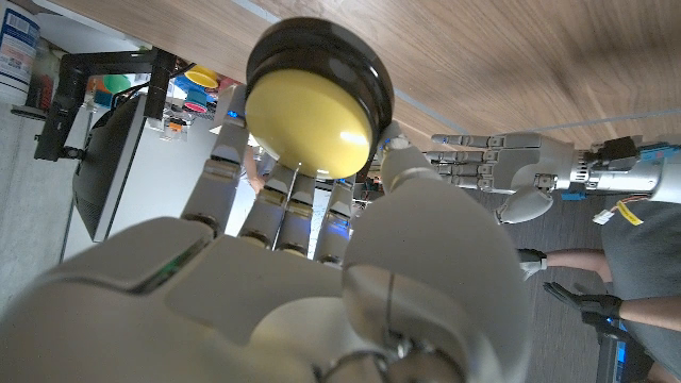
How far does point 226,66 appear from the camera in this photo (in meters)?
0.506

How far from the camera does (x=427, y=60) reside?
0.373m

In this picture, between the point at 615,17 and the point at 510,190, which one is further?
the point at 510,190

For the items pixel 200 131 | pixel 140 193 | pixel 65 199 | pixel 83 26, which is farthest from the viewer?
pixel 200 131

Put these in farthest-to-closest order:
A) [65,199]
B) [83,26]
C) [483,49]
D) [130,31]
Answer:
[65,199], [83,26], [130,31], [483,49]

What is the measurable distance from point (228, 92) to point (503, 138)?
25.29 inches

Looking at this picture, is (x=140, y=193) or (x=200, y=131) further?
(x=200, y=131)

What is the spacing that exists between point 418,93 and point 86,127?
85.73 inches

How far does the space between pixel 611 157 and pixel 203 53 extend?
2.141ft

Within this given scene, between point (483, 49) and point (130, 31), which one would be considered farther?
point (130, 31)

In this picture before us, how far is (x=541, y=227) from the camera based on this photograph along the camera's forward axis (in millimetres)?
1490

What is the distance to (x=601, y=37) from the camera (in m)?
0.280

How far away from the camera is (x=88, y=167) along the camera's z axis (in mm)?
704

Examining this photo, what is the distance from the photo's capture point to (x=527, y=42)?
12.05 inches

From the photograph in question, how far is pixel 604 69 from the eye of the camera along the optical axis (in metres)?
0.326

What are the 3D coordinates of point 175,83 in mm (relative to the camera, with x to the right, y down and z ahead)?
(-559, -366, 820)

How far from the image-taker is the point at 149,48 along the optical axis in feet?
1.747

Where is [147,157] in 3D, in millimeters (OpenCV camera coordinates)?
(-1469, -283, 1837)

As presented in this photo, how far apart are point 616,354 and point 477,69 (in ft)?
5.894

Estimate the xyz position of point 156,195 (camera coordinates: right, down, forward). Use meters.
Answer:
(-1.419, -0.015, 1.870)

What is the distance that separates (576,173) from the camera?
1.024 feet

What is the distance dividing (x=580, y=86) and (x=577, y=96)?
3.2cm

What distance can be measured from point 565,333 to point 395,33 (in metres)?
1.861
